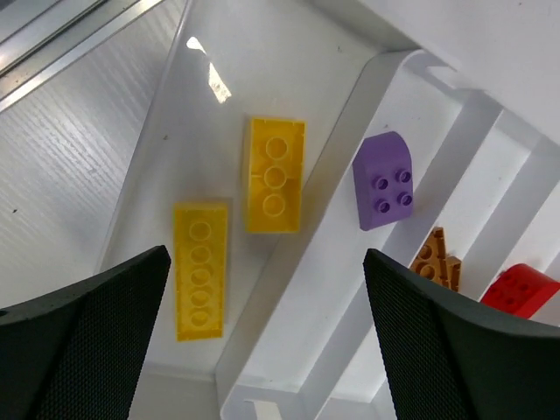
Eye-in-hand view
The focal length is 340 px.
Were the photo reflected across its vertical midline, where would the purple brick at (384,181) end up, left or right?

left

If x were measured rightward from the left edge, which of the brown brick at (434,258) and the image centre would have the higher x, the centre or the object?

the object

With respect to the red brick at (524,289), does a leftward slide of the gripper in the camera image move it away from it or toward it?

away from it

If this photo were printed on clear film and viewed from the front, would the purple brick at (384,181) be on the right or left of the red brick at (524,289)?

left

